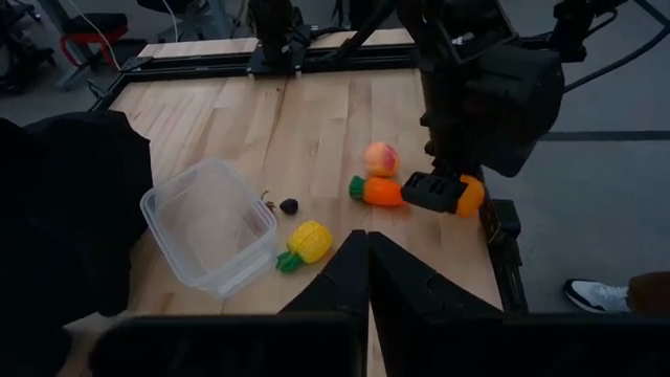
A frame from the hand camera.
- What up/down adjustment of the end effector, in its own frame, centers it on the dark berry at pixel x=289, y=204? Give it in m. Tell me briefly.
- It's 0.134 m down.
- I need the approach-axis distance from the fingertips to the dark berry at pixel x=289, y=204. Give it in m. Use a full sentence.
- Moving straight along its axis, the tool tip reaches the level of the dark berry at pixel x=289, y=204 after 0.366 m.
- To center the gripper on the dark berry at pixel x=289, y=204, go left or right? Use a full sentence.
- To bring the tool in line with the dark berry at pixel x=289, y=204, nudge it left.
